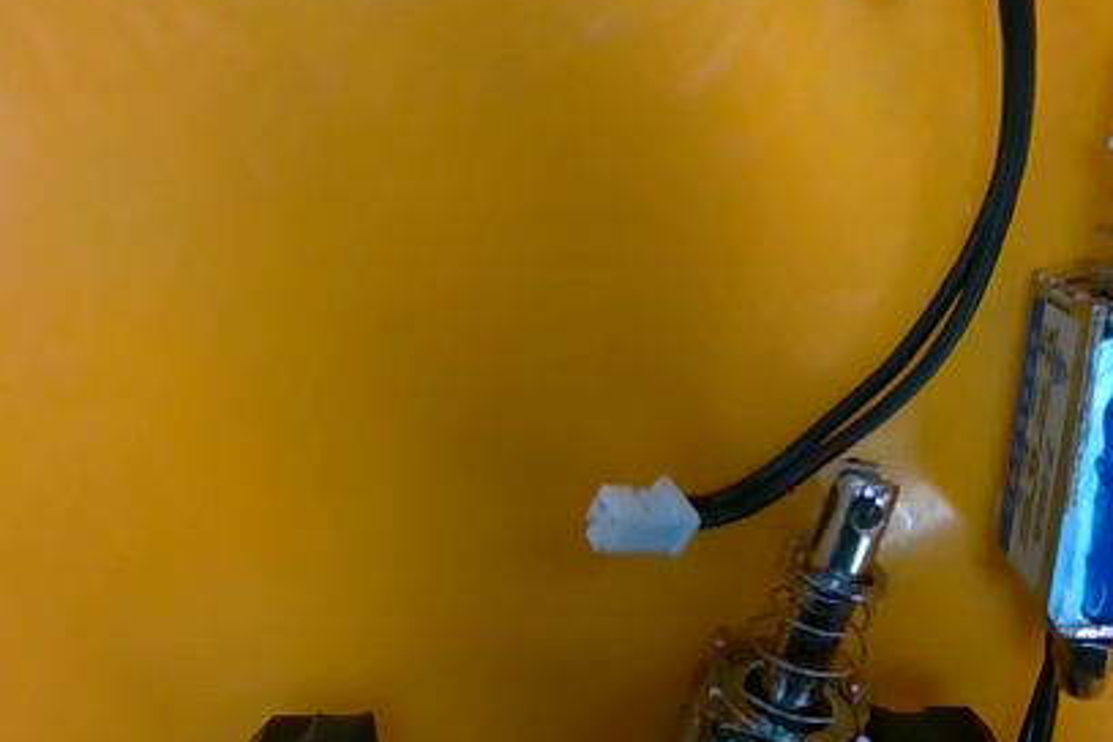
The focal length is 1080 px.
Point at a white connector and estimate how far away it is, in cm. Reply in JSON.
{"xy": [666, 519], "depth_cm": 10.0}
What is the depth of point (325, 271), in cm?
9.5
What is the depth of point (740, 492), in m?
0.103
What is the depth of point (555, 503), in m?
0.103
